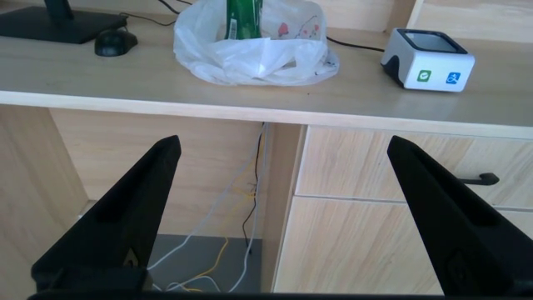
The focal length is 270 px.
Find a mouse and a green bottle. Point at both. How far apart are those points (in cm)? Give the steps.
Mouse: at (115, 41), depth ≈ 42.9 cm
Green bottle: at (243, 28), depth ≈ 42.9 cm
Difference across the image ≈ 20.6 cm
Depth difference = 42.9 - 42.9 = 0.0 cm
Distance = sqrt(difference across the image^2 + depth difference^2) = sqrt(20.6^2 + 0.0^2) = 20.6 cm
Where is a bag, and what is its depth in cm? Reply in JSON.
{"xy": [286, 58], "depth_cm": 30.8}
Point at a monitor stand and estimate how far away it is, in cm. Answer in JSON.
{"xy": [51, 23], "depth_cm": 51.6}
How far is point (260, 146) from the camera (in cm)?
87.3
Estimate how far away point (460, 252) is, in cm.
8.2
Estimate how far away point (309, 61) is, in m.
0.322
